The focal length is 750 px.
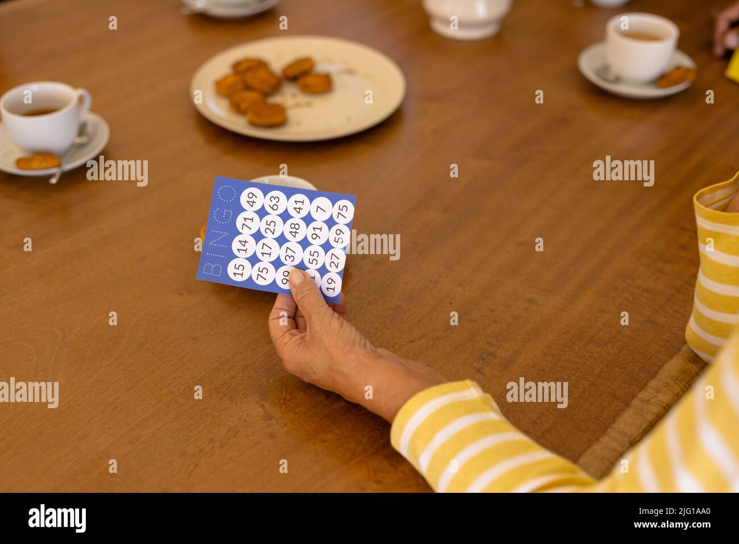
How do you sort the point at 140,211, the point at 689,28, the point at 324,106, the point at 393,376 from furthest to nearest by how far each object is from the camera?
the point at 689,28, the point at 324,106, the point at 140,211, the point at 393,376

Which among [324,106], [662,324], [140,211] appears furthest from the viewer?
[324,106]

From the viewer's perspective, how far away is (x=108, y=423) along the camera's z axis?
2.70 feet

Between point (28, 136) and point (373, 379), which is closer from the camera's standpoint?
point (373, 379)

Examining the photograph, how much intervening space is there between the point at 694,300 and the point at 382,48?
36.2 inches

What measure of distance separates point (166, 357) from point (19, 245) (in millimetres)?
333

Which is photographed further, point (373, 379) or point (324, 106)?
point (324, 106)

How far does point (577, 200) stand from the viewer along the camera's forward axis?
117 centimetres

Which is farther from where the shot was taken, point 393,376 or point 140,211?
point 140,211

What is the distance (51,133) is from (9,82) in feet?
1.07

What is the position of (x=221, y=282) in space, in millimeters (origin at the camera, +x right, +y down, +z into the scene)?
(-186, 13, 939)

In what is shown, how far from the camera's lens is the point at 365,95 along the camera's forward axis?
1411 millimetres

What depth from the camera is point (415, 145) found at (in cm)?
129

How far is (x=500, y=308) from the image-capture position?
98 cm

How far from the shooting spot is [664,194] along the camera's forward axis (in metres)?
1.19

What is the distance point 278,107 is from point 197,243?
0.36 m

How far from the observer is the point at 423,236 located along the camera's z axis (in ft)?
3.60

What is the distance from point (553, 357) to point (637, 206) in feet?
1.24

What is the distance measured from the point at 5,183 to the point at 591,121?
1.01 meters

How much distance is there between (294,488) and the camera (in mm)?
764

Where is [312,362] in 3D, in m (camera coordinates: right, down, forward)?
(-0.06, 0.10, 0.85)

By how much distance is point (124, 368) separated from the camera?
0.89 metres

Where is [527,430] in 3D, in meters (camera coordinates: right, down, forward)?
(0.17, 0.18, 0.82)
